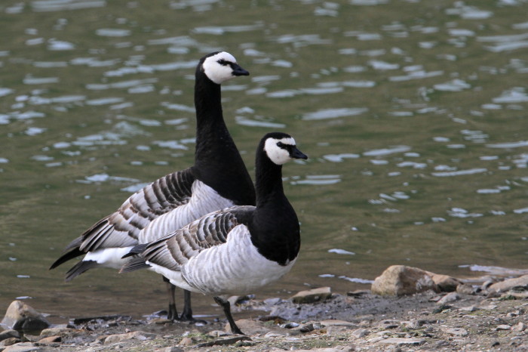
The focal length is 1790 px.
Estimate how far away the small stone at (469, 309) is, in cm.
1796.9
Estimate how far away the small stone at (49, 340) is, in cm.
1902.3
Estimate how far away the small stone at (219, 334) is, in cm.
1748.4
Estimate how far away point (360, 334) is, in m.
16.375
